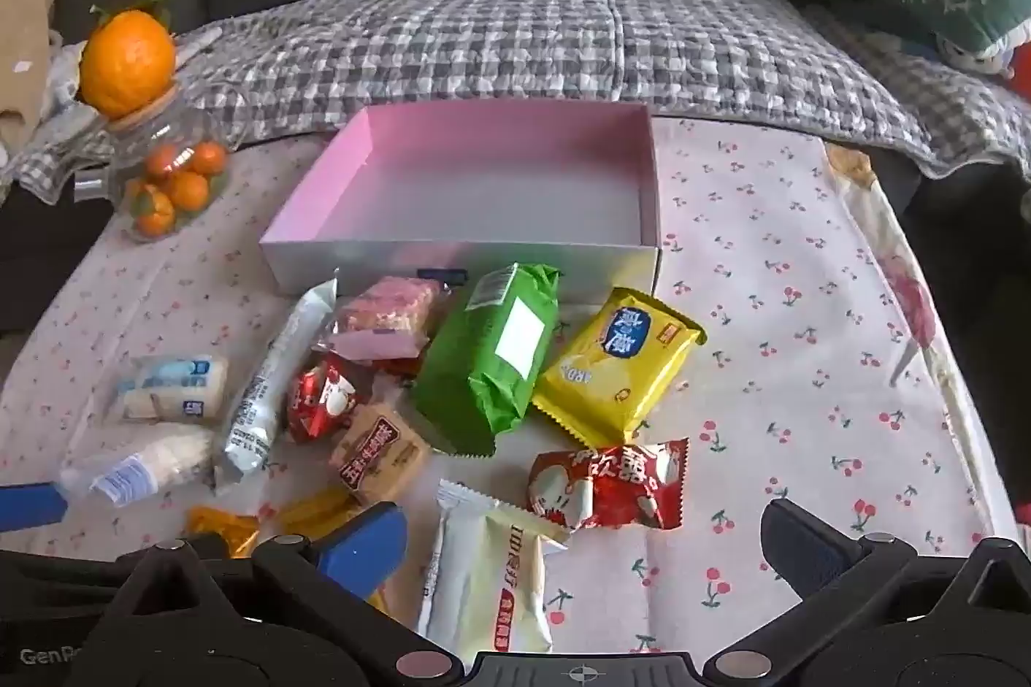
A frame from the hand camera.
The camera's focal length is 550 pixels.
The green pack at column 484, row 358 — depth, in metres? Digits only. 0.23
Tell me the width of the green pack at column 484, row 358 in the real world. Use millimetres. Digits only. 52
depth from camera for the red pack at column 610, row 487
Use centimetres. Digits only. 22
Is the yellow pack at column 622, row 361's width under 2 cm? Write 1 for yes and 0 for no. 0
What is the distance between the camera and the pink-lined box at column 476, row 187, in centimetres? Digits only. 40
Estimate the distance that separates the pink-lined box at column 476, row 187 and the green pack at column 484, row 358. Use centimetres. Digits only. 22
